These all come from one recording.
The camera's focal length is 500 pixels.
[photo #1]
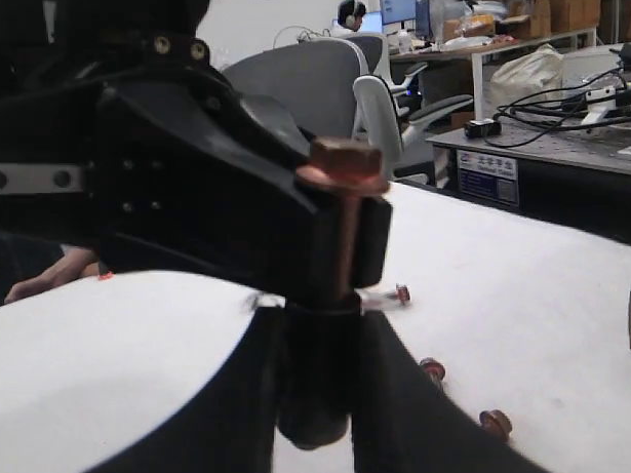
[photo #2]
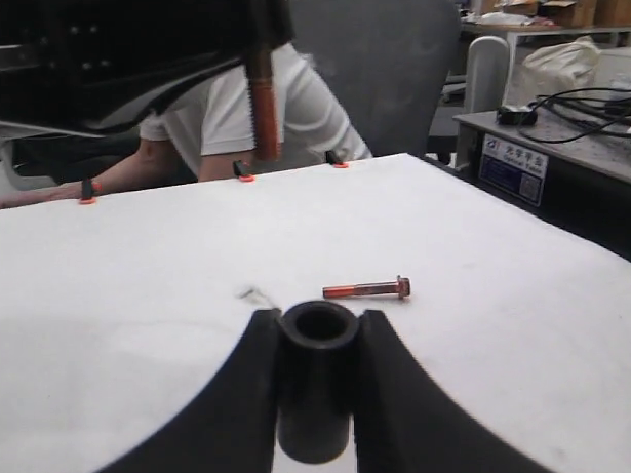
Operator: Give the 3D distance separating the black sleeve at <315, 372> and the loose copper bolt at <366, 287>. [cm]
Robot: 32.7
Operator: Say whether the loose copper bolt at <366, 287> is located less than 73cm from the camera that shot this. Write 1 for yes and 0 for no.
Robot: 1
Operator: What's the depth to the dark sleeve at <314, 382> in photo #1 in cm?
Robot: 10.5
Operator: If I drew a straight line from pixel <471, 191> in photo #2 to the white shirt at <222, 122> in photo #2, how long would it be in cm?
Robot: 36.3
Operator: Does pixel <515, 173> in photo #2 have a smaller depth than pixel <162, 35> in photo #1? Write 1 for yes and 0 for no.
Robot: 0
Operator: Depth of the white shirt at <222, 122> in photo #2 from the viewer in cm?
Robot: 72.0
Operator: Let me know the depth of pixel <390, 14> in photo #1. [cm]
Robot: 376.4
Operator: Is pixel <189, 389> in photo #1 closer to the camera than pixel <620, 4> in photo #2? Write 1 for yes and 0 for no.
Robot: 1
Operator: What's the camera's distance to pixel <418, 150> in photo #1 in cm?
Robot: 201.6
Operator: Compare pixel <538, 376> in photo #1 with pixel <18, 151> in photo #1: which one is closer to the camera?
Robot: pixel <18, 151> in photo #1
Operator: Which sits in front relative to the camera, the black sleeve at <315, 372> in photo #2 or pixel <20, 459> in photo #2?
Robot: black sleeve at <315, 372> in photo #2
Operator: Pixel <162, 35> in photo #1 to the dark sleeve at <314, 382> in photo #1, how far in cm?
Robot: 11.5
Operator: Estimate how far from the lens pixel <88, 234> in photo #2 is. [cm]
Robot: 51.4
